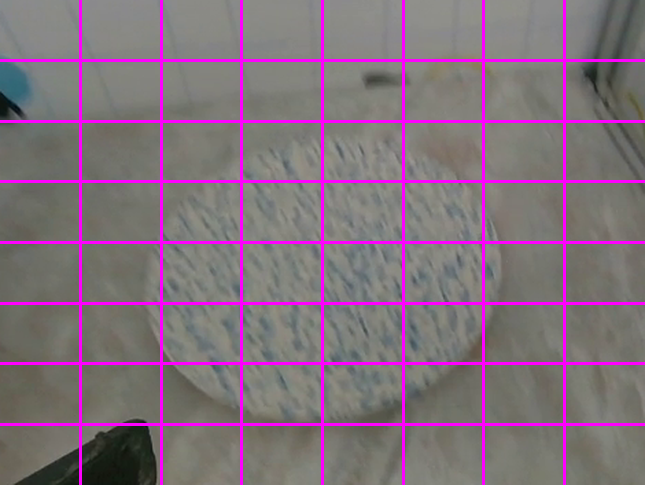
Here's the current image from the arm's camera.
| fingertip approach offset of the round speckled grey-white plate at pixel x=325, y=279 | 26.7 centimeters |
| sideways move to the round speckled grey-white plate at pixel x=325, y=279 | 6.0 centimeters left |
